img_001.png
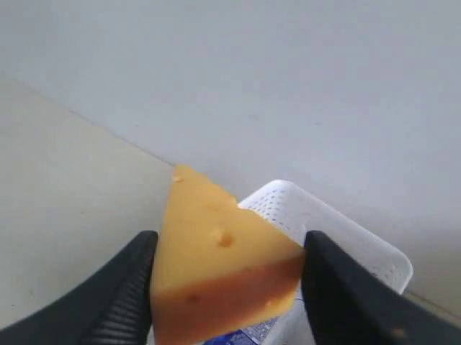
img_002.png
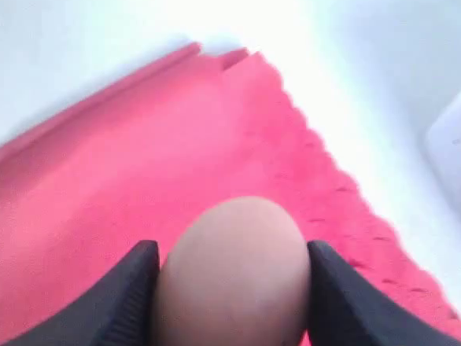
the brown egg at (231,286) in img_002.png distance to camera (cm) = 9.0
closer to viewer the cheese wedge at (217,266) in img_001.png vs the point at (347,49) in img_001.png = cheese wedge at (217,266) in img_001.png
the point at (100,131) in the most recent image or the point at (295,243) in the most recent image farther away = point at (100,131) in the most recent image
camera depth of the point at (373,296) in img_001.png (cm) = 7.9
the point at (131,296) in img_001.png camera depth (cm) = 9.2
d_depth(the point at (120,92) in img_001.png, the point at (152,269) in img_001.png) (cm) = 37.2
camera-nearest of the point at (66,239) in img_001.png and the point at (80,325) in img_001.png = point at (80,325) in img_001.png
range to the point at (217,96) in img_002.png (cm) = 27.4
